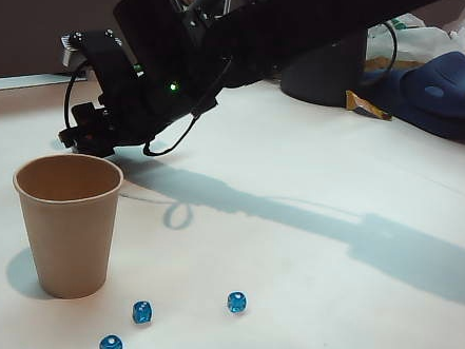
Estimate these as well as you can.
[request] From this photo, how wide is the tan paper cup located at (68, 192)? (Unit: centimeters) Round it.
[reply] About 6 cm
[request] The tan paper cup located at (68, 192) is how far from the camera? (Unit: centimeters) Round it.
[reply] About 38 cm
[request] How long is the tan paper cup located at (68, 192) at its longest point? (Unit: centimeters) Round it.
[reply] About 11 cm
